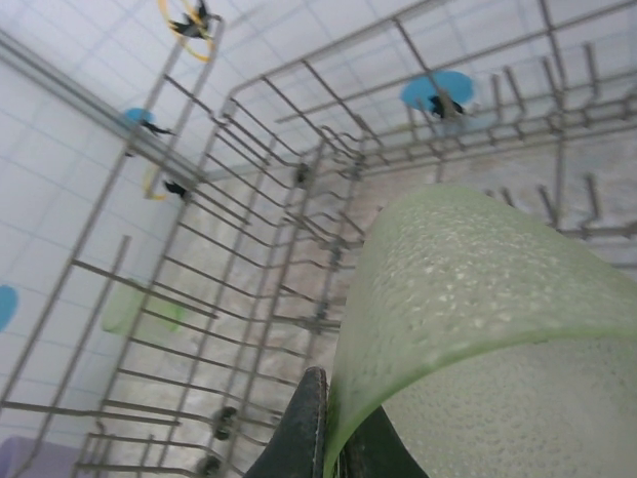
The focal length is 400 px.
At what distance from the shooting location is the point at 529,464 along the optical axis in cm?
11.0

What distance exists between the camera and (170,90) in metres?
0.634

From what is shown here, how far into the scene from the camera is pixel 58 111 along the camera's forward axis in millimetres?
697

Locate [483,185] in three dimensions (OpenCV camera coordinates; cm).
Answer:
(16.8, -5.5, 40.5)

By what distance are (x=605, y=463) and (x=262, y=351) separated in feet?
1.250

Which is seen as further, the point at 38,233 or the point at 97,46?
the point at 38,233

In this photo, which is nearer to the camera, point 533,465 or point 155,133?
point 533,465

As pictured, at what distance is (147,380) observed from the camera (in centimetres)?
62.5

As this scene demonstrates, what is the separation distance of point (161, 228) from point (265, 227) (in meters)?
0.328

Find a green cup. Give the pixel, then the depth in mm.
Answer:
(486,333), 56 mm

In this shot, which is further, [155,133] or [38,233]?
[155,133]

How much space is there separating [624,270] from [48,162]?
808 mm

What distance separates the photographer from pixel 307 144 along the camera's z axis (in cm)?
65.5

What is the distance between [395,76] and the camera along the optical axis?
18.44 inches

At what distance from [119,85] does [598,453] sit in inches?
29.66

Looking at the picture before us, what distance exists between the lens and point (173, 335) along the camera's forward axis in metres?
0.633

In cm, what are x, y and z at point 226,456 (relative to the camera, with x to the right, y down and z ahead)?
(-9.9, 23.3, 42.5)

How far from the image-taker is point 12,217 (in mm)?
648
